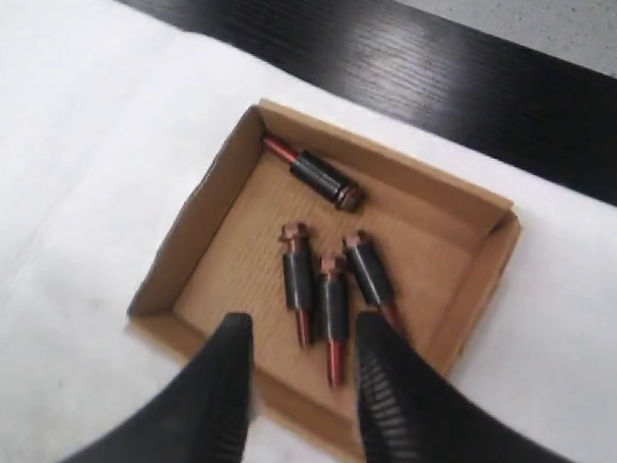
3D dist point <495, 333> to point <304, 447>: 130 mm.
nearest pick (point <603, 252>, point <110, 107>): Point <603, 252>.
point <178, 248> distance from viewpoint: 305 mm.
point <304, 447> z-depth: 299 mm.
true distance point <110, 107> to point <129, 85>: 21 mm.
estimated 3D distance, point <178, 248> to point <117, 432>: 241 mm.
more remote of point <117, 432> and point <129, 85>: Point <129, 85>.
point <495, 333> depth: 296 mm.
